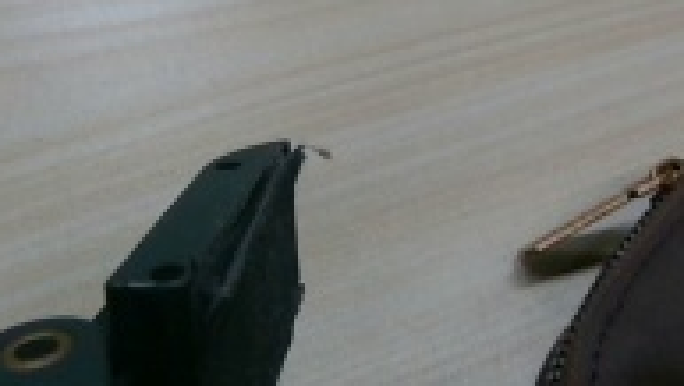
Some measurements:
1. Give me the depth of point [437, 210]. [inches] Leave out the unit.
6.1
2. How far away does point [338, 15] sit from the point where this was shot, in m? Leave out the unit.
0.190
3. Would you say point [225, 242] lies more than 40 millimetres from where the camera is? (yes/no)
Yes
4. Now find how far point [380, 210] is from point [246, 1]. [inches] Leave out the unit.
2.7
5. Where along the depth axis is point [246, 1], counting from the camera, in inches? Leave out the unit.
7.5
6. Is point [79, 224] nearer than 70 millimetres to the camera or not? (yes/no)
No
